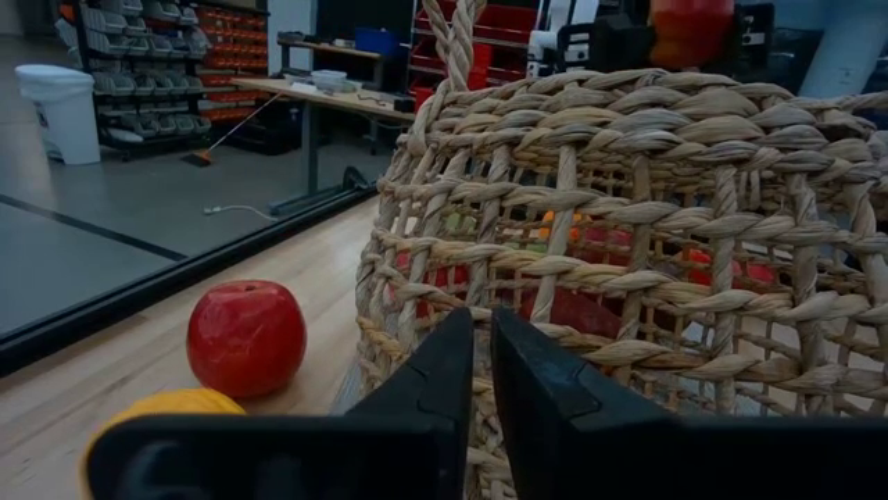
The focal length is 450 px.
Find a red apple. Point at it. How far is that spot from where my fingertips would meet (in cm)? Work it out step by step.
Where the fingertips would meet: at (489, 331), depth ≈ 11.0 cm
Red apple: at (247, 324), depth ≈ 28.8 cm
Ahead = object depth − fingertip depth = 28.8 − 11.0 = 17.8 cm
Right of the fingertips ≈ -13.9 cm
Down from the fingertips ≈ 2.7 cm
Total distance = √(ahead² + right² + down²) = √(17.8² + (-13.9)² + 2.7²) = 22.7 cm
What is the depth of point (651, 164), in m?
0.126
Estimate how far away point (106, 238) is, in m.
2.052
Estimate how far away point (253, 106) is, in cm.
372.5
